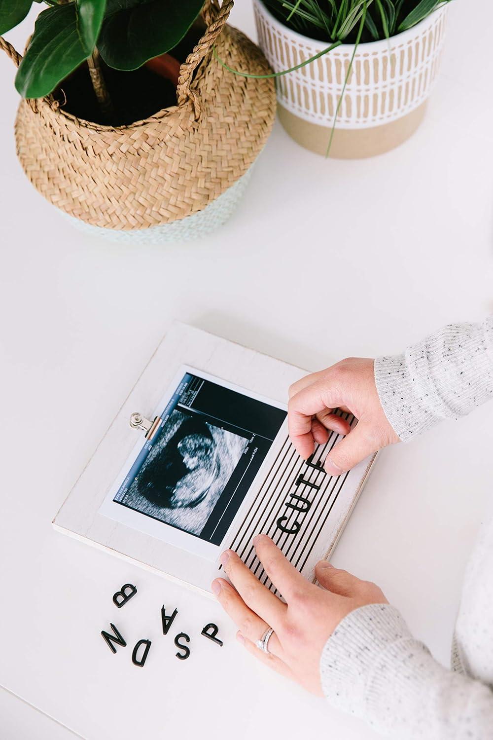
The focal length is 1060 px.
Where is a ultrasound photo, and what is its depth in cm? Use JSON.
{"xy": [200, 458], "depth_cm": 65.3}
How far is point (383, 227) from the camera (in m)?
0.716
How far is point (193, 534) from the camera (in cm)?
63.1
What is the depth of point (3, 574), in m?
0.648
